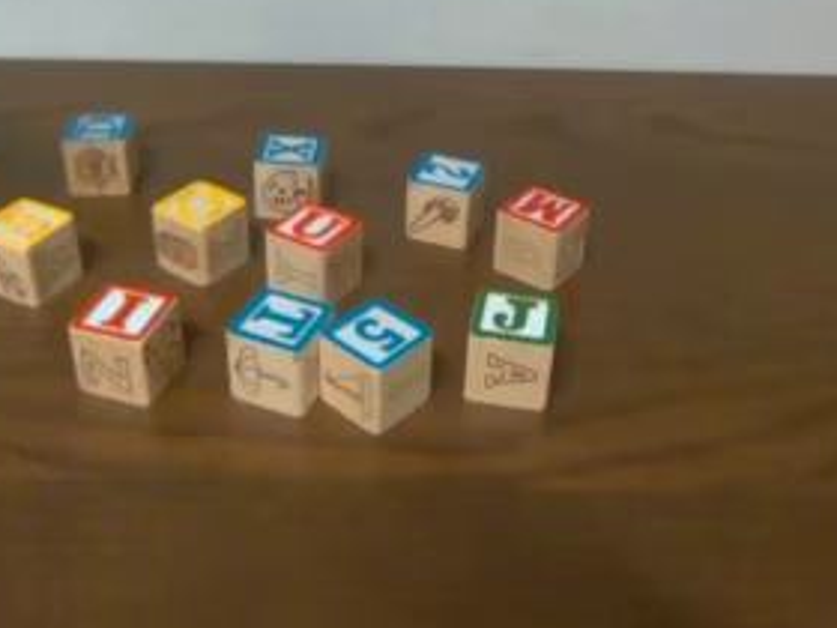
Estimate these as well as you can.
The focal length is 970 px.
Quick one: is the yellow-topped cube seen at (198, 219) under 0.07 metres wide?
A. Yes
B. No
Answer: A
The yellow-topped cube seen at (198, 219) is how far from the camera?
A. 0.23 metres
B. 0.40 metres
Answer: B
